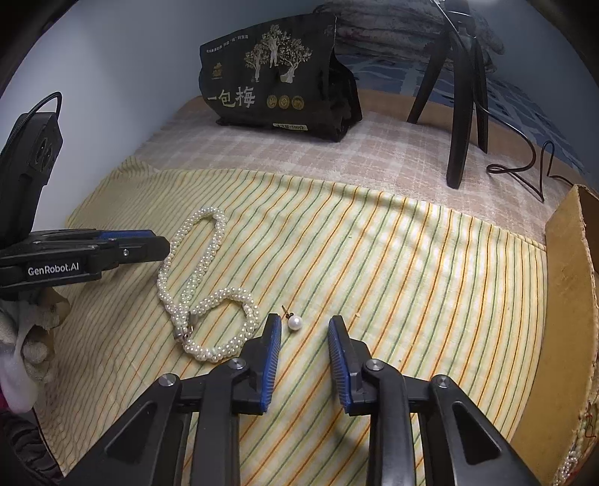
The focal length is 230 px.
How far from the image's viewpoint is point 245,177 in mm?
208

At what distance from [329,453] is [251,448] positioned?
43 mm

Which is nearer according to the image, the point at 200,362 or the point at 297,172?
the point at 200,362

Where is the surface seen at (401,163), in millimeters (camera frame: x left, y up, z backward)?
(-95, 92, -190)

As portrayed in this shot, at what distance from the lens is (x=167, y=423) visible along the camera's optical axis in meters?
0.05

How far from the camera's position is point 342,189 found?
0.17m

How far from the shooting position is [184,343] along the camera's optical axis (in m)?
0.13

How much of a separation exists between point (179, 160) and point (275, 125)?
14.2 centimetres

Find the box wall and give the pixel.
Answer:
(569, 299)

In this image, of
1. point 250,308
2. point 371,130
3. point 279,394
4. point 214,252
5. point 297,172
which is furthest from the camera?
point 371,130

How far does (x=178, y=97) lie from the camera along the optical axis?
383 mm

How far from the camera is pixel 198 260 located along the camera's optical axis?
0.17 metres

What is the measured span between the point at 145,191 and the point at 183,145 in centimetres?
10.8

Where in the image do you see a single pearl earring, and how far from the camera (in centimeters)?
(294, 322), 12.7 centimeters

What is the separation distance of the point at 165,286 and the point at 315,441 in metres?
0.15

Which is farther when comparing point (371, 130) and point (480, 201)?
point (371, 130)

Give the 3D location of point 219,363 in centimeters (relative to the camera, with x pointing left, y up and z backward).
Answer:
(4.9, -6.2, -12.3)

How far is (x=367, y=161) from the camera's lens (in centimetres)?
19.6

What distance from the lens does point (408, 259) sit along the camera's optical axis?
5.35 inches
